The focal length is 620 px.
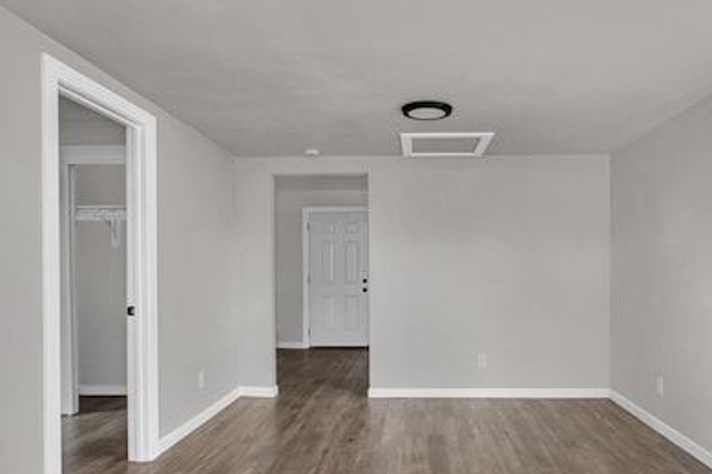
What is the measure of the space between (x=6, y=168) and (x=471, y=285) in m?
3.90

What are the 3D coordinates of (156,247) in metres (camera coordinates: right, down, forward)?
(-1.25, 0.07, 4.01)

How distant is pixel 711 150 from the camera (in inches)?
143

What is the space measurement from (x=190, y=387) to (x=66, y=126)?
2441 mm

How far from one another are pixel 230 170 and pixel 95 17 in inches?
118

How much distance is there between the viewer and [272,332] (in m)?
5.73

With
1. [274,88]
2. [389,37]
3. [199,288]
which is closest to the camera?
[389,37]

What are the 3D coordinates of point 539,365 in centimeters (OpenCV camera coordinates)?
(168, 117, 547)

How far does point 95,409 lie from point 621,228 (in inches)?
187

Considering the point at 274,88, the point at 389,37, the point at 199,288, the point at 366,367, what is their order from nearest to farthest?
the point at 389,37 < the point at 274,88 < the point at 199,288 < the point at 366,367

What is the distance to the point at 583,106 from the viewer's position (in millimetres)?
3963

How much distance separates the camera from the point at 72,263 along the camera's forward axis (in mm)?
5389

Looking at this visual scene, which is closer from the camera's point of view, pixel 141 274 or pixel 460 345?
pixel 141 274

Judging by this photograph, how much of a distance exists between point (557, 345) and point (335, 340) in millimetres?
4480

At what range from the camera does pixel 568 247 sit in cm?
550

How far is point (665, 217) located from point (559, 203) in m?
1.31

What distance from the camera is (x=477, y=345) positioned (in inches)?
218

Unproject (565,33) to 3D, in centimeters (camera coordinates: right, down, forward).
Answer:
(94, -90, 277)

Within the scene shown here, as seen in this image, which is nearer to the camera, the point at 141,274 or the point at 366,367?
the point at 141,274

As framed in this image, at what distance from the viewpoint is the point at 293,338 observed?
368 inches

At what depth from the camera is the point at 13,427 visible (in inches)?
102

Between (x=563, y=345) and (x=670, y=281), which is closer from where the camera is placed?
(x=670, y=281)

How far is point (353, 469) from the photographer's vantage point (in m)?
3.62
